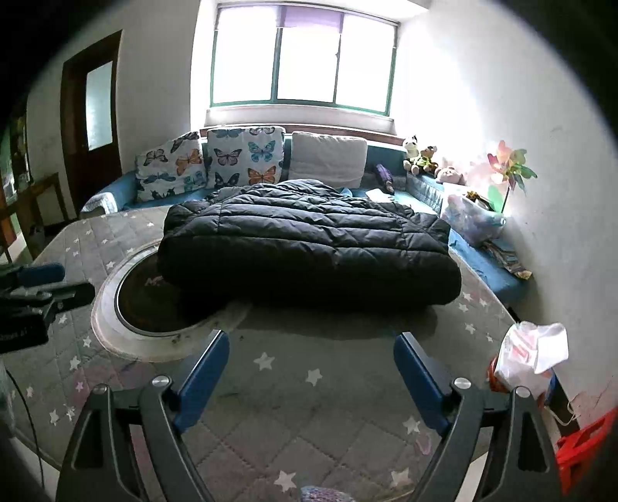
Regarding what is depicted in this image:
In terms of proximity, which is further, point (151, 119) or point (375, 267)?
point (151, 119)

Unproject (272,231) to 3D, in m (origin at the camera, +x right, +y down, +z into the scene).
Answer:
(-0.046, -0.042, 0.286)

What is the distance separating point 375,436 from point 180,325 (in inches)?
9.70

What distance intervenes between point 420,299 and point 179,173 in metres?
1.861

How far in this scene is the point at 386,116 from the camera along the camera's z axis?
7.628ft

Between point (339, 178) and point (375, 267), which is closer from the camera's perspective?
point (375, 267)

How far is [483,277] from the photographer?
2.716 feet

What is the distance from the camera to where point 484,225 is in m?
0.983

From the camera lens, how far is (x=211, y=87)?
1.859 metres

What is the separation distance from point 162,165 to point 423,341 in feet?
6.477

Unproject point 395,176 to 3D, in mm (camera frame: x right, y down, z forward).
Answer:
(737, -773, 1862)

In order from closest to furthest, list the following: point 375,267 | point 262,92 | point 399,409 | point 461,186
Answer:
point 399,409 < point 375,267 < point 461,186 < point 262,92

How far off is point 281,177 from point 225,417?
1.797 meters

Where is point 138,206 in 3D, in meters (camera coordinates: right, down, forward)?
(-1.228, -0.422, 1.341)

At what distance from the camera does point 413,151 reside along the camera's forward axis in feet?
6.058

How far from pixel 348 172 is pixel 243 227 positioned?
1669mm

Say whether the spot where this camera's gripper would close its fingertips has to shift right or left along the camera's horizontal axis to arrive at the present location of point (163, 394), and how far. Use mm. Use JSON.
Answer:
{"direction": "left", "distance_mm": 50}

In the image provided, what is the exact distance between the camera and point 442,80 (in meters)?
1.325

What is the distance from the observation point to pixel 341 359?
0.238 meters

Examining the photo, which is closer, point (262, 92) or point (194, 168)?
point (194, 168)

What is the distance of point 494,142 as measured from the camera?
1010 mm

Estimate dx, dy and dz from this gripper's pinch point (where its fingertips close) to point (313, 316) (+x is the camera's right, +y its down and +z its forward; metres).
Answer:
(0.003, 0.026, 0.158)

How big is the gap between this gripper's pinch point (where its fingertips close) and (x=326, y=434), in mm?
119

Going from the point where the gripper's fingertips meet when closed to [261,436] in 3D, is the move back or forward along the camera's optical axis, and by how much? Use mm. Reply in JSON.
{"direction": "forward", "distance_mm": 35}

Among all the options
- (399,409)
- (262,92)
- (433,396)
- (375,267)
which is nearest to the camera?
(433,396)

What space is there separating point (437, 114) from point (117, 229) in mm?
2268

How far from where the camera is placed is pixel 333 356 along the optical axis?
0.792ft
